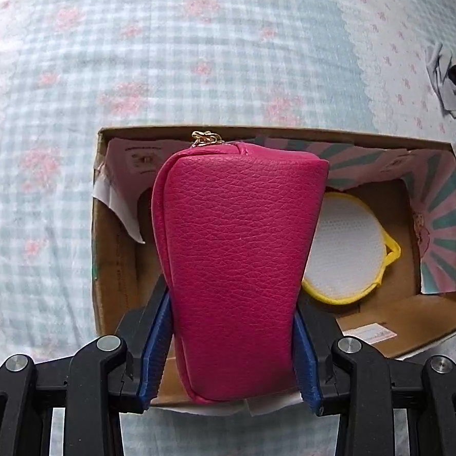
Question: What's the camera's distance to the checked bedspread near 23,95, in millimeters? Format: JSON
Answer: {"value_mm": 281}

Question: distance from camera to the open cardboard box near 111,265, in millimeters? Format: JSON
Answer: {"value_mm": 193}

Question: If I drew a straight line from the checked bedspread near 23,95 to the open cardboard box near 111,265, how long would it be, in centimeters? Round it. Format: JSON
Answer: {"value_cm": 24}

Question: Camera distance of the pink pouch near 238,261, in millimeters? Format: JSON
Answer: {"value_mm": 98}

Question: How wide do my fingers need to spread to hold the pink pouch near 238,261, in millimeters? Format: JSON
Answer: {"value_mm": 47}

